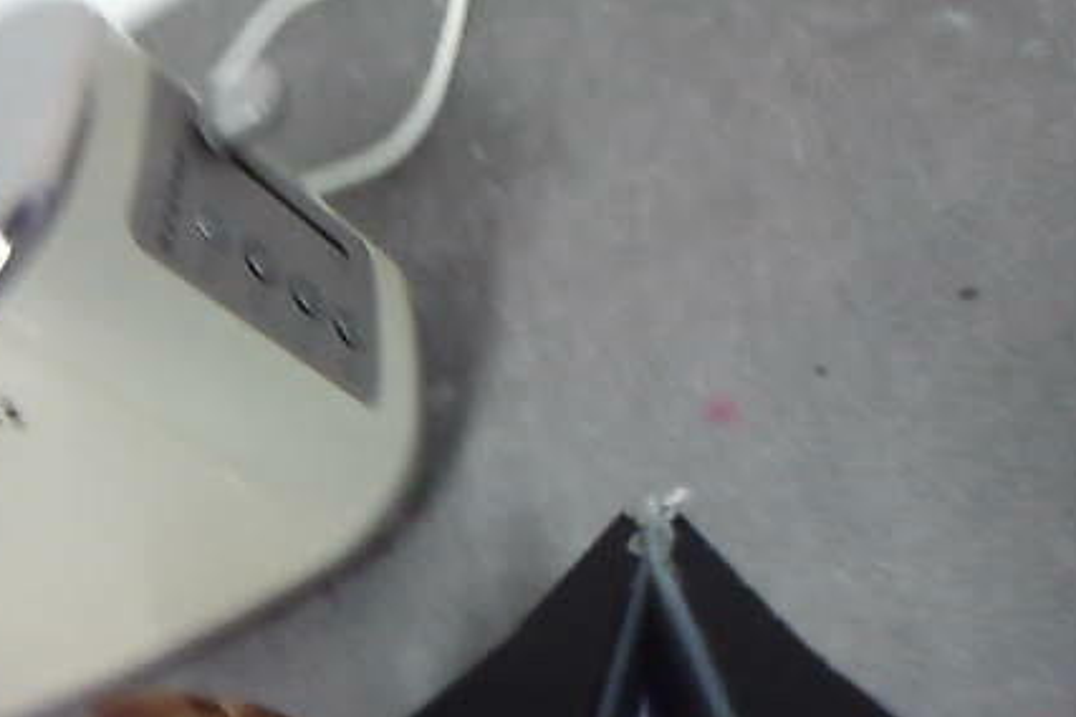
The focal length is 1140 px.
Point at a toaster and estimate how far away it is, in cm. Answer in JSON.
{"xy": [130, 377], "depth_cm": 31.7}
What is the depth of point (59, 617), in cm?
37.9
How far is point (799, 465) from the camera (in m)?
0.358
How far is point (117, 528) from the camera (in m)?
0.350
